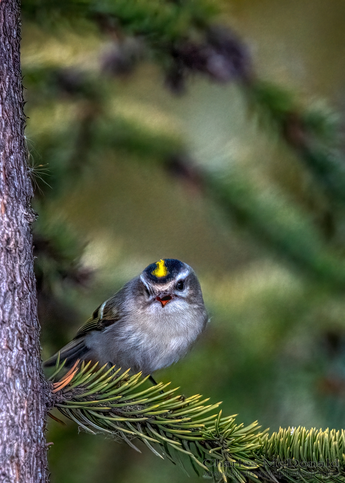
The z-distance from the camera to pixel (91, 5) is eleven inches.
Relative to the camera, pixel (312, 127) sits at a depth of thirteen inches.
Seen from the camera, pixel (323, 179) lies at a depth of fourteen inches.
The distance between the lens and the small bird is thirteen inches.
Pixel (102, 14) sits eleven inches from the camera.
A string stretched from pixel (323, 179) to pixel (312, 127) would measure one inch.
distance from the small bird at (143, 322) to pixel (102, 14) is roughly five inches
